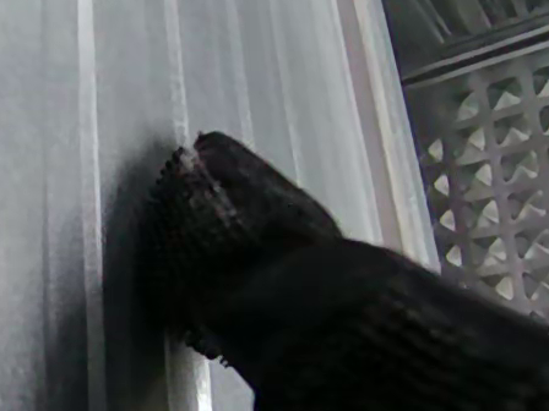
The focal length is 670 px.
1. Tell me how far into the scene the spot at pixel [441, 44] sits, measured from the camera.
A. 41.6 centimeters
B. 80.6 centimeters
A.
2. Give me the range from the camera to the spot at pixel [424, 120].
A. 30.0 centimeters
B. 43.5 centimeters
B.
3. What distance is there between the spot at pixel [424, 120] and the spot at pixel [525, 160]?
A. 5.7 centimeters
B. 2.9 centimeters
A.
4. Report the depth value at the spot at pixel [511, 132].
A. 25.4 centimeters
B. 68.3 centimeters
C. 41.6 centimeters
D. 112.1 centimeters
C.
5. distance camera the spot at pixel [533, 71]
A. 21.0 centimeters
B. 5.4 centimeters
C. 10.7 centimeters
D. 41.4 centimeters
D.
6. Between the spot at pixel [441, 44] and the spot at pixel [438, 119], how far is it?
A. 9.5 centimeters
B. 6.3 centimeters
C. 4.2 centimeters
C.
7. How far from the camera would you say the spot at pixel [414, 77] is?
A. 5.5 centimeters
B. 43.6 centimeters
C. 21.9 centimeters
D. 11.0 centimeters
B.
